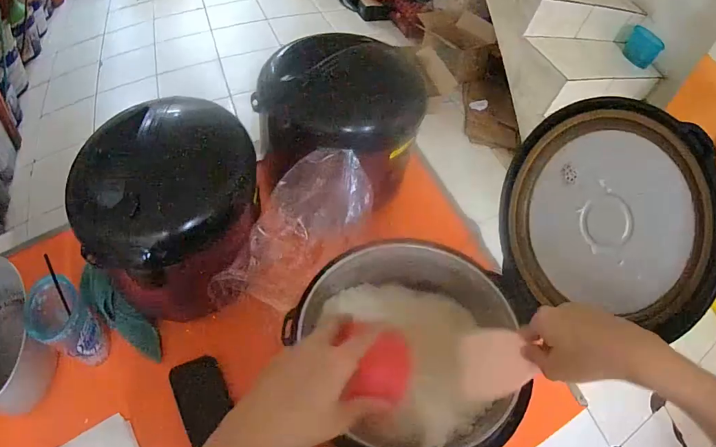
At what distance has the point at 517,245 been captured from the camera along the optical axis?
46.2 cm

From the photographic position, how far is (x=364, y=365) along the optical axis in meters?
0.33

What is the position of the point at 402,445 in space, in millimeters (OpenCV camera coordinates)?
(38, 218, 374)

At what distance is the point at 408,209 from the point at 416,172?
0.346 feet

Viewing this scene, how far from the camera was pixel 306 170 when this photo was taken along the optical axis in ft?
1.82

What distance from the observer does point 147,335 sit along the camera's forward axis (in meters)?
0.55

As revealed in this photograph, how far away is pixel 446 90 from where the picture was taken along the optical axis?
7.194 ft

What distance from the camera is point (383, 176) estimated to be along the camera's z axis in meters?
0.64

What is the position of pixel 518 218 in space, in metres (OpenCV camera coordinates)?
(0.184, -0.007, 0.464)

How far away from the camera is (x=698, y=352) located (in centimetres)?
191.7

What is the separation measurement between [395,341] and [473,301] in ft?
0.52

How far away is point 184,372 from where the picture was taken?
1.798ft

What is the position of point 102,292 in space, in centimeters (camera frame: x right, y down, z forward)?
(-38.5, 9.3, 54.1)

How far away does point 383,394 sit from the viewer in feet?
1.09
